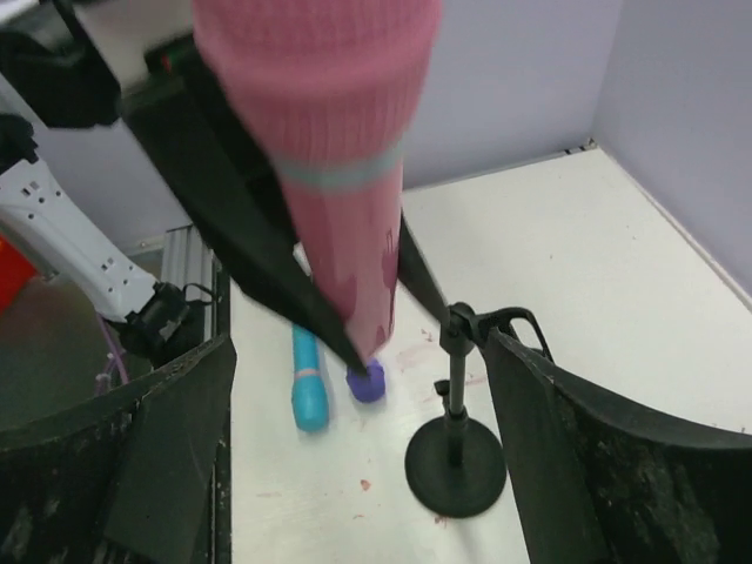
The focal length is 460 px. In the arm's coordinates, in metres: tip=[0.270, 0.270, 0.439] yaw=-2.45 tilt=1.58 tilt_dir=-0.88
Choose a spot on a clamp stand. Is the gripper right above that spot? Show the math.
Clamp stand: pixel (455, 467)
Spot straight below the gripper: below the image
Offset right in the image ≈ 0.052 m
Offset up in the image ≈ 0.099 m
Image right, in the arm's axes = (cos(yaw), sin(yaw)) = (cos(-2.45), sin(-2.45)) = (-0.770, -0.638)
Image up, in the arm's axes = (-sin(yaw), cos(yaw)) = (0.638, -0.770)
Move = offset right × image right + offset up × image up = 0.052 × (-0.770, -0.638) + 0.099 × (0.638, -0.770) = (0.023, -0.109) m
New position = tip + move = (0.270, 0.270) + (0.023, -0.109) = (0.293, 0.161) m
Distance to move = √(0.023² + (-0.109)²) = 0.111 m
Lined up (within 0.02 m)? 0.111 ≥ 0.02, so no
